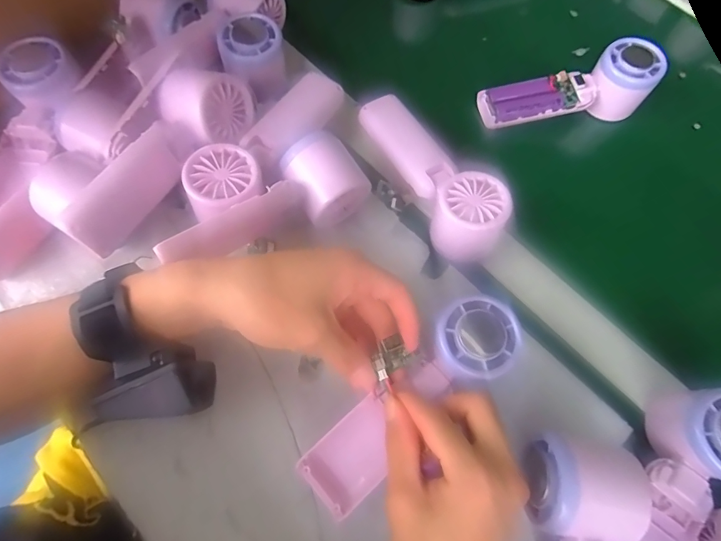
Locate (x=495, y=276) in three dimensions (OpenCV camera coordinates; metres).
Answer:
(0.117, 0.005, 0.370)

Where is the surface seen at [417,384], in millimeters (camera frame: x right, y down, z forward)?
(37, 75, 279)

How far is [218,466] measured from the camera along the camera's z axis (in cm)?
28.1

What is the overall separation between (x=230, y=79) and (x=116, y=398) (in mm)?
236

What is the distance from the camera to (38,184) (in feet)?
0.984

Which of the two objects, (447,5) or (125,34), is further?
(447,5)

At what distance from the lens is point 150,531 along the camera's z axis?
262 mm

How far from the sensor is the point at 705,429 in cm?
27.0

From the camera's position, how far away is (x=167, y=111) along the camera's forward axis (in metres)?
0.318

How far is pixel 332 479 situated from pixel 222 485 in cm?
7.4

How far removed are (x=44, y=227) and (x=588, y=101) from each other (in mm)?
482

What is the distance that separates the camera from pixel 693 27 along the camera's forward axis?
0.551 m

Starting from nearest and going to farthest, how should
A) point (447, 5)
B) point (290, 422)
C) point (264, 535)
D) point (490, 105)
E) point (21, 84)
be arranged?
1. point (264, 535)
2. point (290, 422)
3. point (21, 84)
4. point (490, 105)
5. point (447, 5)

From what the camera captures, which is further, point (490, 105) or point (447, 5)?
point (447, 5)

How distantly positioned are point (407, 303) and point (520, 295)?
0.146 meters

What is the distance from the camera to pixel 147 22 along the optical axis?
1.246 feet

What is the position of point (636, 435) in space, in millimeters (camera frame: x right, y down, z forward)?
(198, 118, 306)

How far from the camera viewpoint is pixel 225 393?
29.9cm

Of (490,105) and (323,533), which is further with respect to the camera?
(490,105)

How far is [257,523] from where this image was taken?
0.882ft

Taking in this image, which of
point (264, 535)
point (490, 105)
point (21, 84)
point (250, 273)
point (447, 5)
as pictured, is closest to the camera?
point (250, 273)

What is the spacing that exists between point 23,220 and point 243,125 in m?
0.173

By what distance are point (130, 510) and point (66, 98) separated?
12.48 inches
